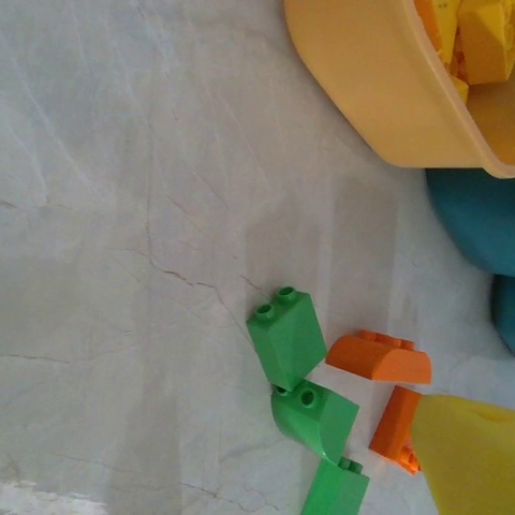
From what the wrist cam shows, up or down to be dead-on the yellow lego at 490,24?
up
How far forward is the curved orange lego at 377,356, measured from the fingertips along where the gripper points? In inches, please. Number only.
4.3
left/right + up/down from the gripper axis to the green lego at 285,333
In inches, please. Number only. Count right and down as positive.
(1.6, 1.8)
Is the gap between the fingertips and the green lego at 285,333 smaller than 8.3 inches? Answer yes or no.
Yes
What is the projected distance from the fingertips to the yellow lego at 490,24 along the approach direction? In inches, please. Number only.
7.0
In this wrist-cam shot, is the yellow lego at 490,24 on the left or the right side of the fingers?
right
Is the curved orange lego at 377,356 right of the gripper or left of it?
right
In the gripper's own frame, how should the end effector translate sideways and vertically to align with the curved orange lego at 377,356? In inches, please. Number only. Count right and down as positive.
(3.7, 2.8)
